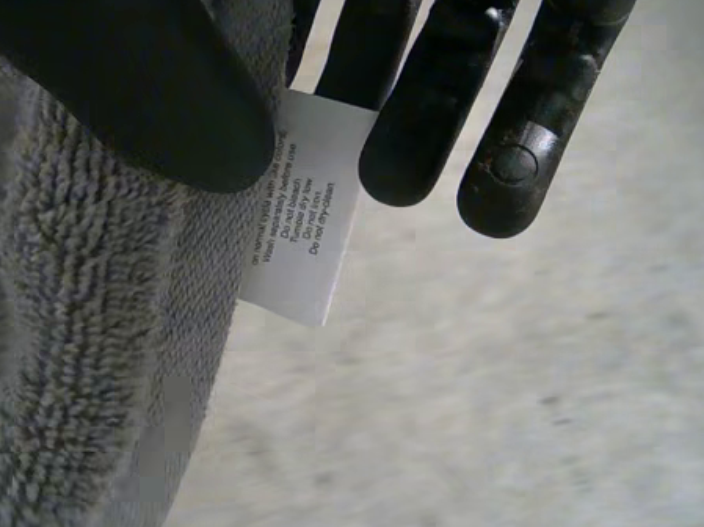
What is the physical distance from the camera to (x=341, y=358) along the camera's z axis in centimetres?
61.9

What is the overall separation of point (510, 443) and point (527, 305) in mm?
153

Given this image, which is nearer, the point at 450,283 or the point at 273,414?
the point at 273,414

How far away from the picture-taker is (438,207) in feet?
2.385

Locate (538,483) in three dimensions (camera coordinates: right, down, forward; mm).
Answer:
(175, 207, 610)

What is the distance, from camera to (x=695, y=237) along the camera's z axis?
785 mm

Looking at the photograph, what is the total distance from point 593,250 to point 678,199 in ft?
0.506

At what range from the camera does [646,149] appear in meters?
0.825

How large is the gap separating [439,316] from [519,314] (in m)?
0.088

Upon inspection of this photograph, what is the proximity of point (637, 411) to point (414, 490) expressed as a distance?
0.260 m

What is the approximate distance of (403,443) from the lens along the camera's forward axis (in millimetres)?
597

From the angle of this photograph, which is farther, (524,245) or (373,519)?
(524,245)

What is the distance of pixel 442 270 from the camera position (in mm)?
696

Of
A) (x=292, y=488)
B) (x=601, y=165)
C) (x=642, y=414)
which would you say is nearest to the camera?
(x=292, y=488)

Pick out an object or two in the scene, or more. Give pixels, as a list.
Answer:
- white care label (308, 218)
- towel (50, 322)

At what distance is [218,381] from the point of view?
1.888 ft

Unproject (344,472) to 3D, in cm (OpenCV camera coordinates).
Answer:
(-0.8, 18.8, 57.0)

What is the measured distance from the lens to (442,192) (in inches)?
28.75
